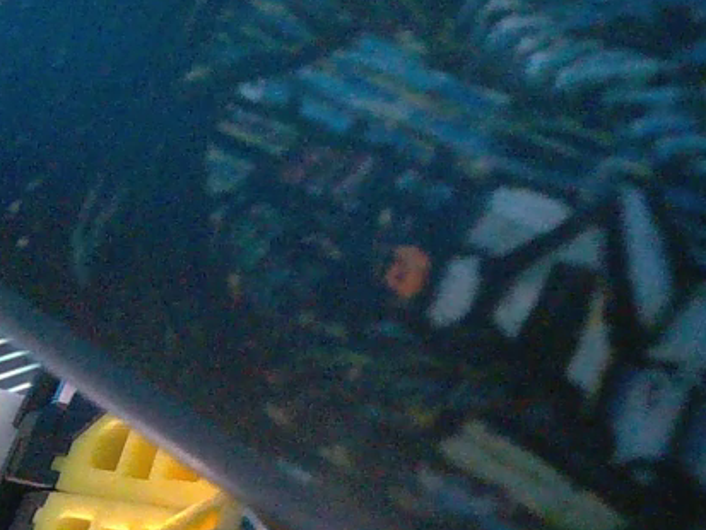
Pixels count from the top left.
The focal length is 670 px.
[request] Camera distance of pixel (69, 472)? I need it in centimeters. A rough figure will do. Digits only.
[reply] 14
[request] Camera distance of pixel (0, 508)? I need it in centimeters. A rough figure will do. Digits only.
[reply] 15
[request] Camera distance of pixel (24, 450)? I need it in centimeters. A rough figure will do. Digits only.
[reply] 15
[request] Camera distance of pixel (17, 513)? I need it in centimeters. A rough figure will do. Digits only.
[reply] 15
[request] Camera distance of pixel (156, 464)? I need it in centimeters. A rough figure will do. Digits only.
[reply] 14
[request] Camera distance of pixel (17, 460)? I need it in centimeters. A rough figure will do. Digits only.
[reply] 15
